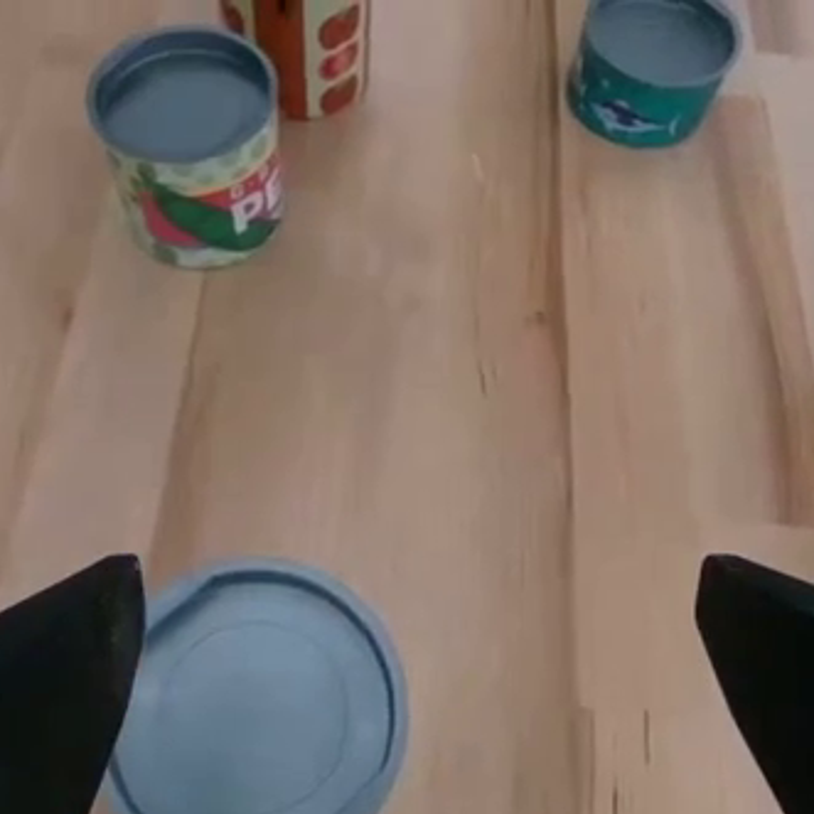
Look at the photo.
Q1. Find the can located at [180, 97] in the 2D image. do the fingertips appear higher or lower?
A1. lower

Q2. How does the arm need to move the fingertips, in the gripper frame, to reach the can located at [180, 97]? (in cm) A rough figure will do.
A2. 7 centimeters left, 7 centimeters up, 20 centimeters forward

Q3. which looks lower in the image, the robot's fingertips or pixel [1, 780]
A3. pixel [1, 780]

